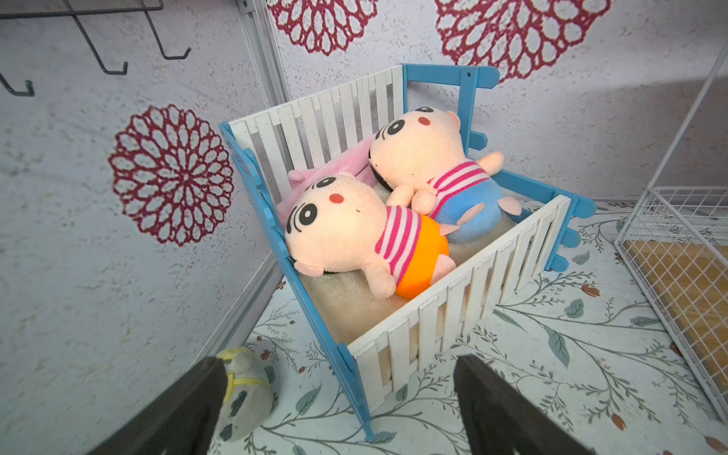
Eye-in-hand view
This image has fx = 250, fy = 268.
left/right shift for the crib near (276, 141) (millimetres; positive means right) = -92
the crib near (276, 141) vertical offset from gripper line, gripper frame (millimetres; use signs: + is up) = 29
depth at the crib near (276, 141) (millimetres) = 337
